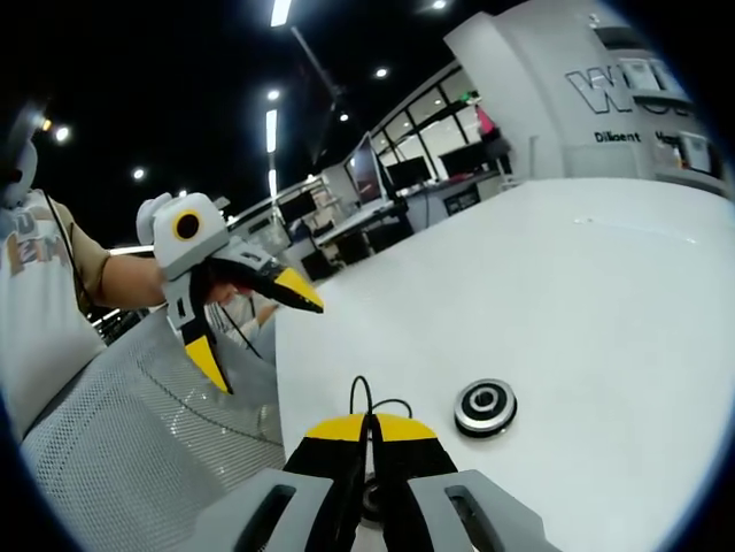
<question>Work out whether point (399, 383) or the wheel @ (486, 406) is the more distant one. Format: JSON</question>
<answer>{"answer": "point (399, 383)"}</answer>
<question>How far back from the lens is point (358, 398)? In inches, please. Format: JSON</question>
<answer>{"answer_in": 8.6}</answer>
<question>What's nearer the camera in this picture, point (250, 260) or point (564, 368)? Format: JSON</question>
<answer>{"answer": "point (564, 368)"}</answer>
<question>Let me check the distance from the wheel @ (486, 406) to point (250, 260). In inches, please. Format: JSON</question>
<answer>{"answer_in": 8.7}</answer>
<question>Pick the nearer of point (485, 163) and point (304, 382). Format: JSON</question>
<answer>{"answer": "point (304, 382)"}</answer>
<question>What distance is point (497, 128) from the camera at? In inches, please. Format: JSON</question>
<answer>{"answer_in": 66.5}</answer>
